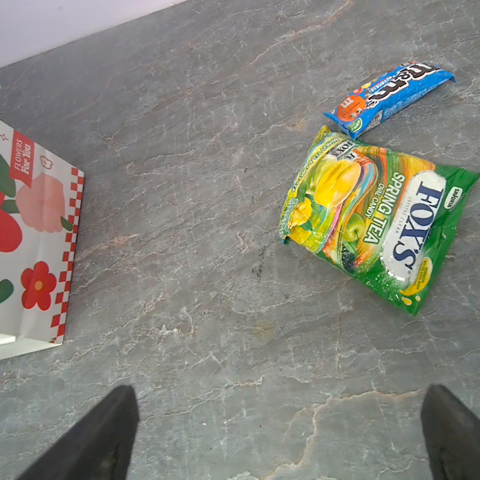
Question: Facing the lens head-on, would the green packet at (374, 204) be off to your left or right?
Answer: left

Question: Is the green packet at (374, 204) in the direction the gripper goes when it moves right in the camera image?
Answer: yes

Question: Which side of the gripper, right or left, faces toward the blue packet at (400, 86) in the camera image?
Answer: right

